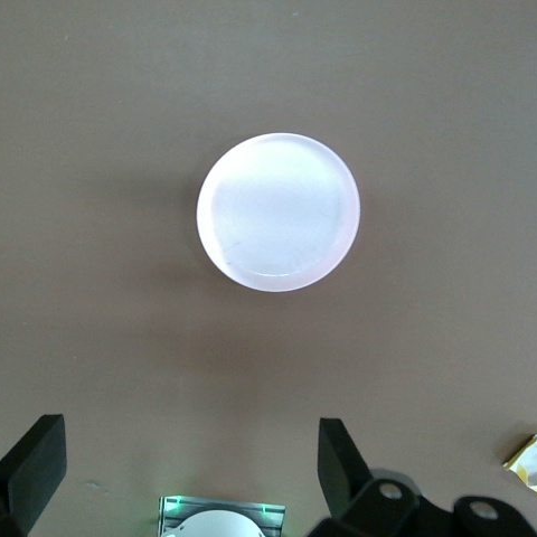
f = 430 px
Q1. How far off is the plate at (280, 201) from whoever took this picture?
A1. The camera sees the plate at (280, 201) at a depth of 0.497 metres.

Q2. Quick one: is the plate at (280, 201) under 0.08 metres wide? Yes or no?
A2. no

